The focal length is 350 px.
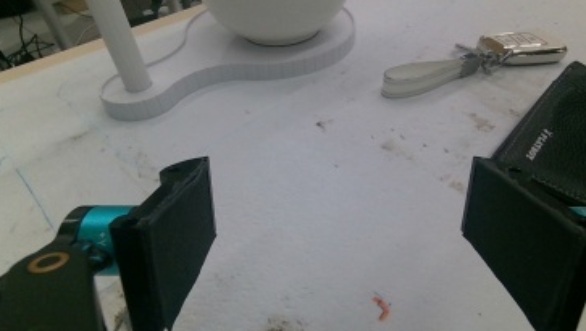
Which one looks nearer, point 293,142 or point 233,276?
point 233,276

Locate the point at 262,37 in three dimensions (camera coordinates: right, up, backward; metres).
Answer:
(-0.026, 0.110, -0.308)

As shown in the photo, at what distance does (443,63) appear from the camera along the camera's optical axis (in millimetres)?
286

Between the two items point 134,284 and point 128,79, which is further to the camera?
point 128,79

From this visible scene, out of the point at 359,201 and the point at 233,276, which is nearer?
the point at 233,276

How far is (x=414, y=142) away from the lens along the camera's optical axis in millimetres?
241

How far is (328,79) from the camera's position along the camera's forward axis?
308 mm

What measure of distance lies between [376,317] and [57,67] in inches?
14.31

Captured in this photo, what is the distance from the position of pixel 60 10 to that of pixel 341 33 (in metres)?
2.36

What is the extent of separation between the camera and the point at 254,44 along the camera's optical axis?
1.092ft

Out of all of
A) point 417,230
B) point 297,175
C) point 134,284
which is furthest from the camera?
point 297,175

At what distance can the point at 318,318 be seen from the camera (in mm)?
158

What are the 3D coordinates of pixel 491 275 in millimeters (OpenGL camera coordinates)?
(99, -55, -168)

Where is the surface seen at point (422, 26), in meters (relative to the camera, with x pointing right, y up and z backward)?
(0.143, 0.153, -0.383)

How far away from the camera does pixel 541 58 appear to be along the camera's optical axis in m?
0.30

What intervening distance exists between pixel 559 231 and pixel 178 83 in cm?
27.8

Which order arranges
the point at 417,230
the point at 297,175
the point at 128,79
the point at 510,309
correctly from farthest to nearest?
the point at 128,79, the point at 297,175, the point at 417,230, the point at 510,309

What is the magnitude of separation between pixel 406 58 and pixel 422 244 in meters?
0.21

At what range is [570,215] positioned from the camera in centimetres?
6.8

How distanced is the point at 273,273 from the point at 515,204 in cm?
12.3

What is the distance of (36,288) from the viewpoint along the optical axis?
6.1 centimetres

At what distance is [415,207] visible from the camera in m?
0.20

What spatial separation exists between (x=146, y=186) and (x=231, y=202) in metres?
0.06
